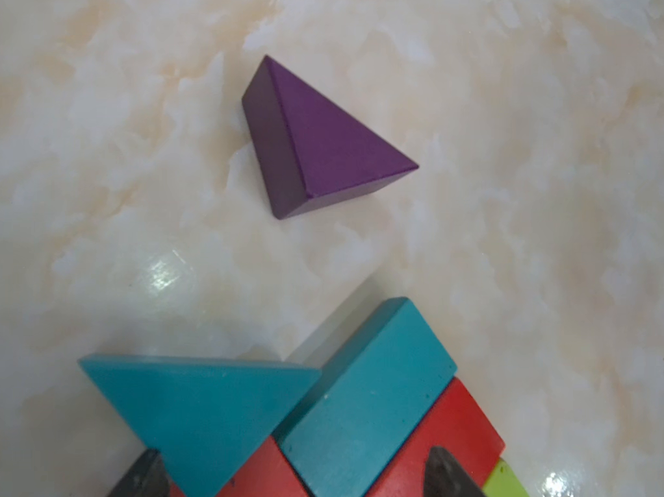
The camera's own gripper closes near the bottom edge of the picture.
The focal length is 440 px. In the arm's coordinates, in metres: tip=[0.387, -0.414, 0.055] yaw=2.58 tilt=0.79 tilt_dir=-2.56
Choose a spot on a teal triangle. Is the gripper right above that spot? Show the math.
Teal triangle: at (201, 422)
Spot straight below the gripper: (262, 448)
Gap right in the picture ~ -0.020 m
Gap up in the picture ~ 0.009 m
Picture right, in the arm's axes = (cos(yaw), sin(yaw)) = (cos(2.58), sin(2.58)) = (-0.846, 0.533)
Picture up, in the arm's axes = (-sin(yaw), cos(yaw)) = (-0.533, -0.846)
Move = gap right * picture right + gap up * picture up = -0.020 * (-0.846, 0.533) + 0.009 * (-0.533, -0.846) = (0.012, -0.018) m
New position = tip + move = (0.387, -0.414) + (0.012, -0.018) = (0.399, -0.432) m
Length of the move = sqrt(0.012**2 + (-0.018)**2) = 0.022 m
Lined up (within 0.02 m)? 0.022 >= 0.02, so no
